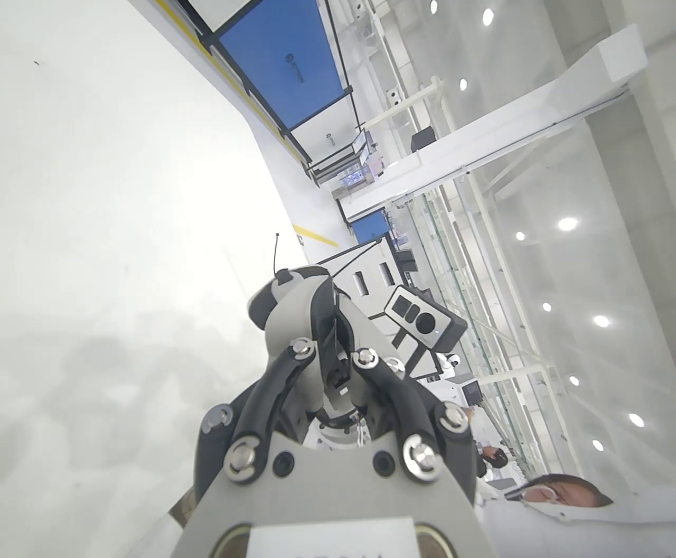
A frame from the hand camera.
Question: How far apart are the spot at (489, 188) and the spot at (481, 25) in real space, point to point (cm)? Round it. Say it as you would aloud.
Answer: two hundred eleven centimetres

Question: How far apart are the spot at (560, 435) and the spot at (86, 36) in real space, point to point (cm)? Round it. Say it as you would aloud.
Answer: six hundred twenty-nine centimetres

Question: How far apart are the spot at (247, 196) and the spot at (198, 363) in real space, point to point (cm)? Round it. Say it as you would aloud.
Answer: thirty-three centimetres

Question: Is distance camera to the spot at (519, 157) smaller than 700 centimetres?
Answer: yes

Question: How far back from the lens is the spot at (560, 435) (cm)? Round it. Say it as you would aloud.
Answer: four hundred four centimetres

Question: which is nearer, the spot at (247, 196) or the spot at (198, 363)
Answer: the spot at (198, 363)

